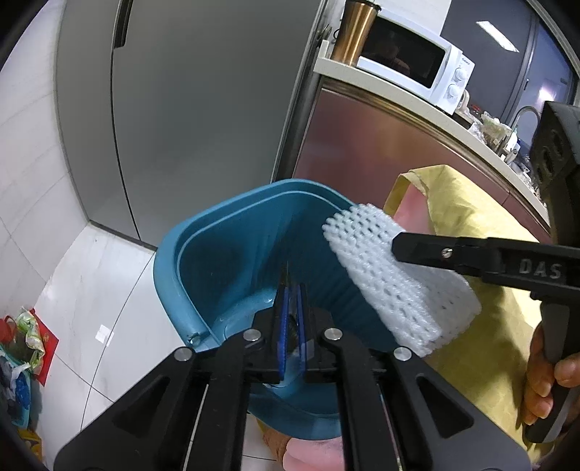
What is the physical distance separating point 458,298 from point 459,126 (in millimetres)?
541

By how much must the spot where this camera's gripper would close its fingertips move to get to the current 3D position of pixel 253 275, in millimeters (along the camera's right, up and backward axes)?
(-53, -21, -165)

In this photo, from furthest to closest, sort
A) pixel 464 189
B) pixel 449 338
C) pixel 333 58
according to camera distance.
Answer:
pixel 333 58 → pixel 464 189 → pixel 449 338

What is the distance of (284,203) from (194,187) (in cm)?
43.2

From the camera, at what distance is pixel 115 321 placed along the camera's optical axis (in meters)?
0.60

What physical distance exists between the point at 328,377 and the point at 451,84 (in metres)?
0.85

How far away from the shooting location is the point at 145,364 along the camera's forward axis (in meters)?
0.55

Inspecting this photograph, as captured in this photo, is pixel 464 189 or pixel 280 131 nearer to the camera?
pixel 464 189

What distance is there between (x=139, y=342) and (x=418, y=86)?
1.29 m

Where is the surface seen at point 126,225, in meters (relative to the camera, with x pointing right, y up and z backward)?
(-0.692, 0.034, -0.742)

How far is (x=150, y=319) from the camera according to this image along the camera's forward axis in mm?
666

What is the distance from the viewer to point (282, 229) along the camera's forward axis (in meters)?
0.27

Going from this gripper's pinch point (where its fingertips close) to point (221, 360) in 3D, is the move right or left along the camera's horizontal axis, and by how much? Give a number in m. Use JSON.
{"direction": "left", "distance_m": 0.023}

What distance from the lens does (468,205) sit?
211 millimetres

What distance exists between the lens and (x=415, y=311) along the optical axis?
0.415 ft

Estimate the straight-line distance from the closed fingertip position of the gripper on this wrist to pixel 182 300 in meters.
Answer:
0.07

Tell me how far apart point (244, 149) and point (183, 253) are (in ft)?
1.27

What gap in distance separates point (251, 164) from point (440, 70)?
668mm

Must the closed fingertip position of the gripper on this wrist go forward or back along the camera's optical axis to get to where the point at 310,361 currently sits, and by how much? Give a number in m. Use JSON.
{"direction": "back", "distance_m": 0.067}

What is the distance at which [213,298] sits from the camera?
24.4cm

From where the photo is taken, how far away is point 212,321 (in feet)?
0.89

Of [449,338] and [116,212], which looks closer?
[449,338]

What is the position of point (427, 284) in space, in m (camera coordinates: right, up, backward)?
(0.093, -0.035, -0.131)

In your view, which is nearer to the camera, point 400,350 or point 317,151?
point 400,350

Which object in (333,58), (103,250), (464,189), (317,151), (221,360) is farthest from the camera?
(103,250)

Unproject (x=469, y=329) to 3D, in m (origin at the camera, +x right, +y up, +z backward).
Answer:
(0.130, -0.070, -0.114)

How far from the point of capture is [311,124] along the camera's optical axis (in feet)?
1.65
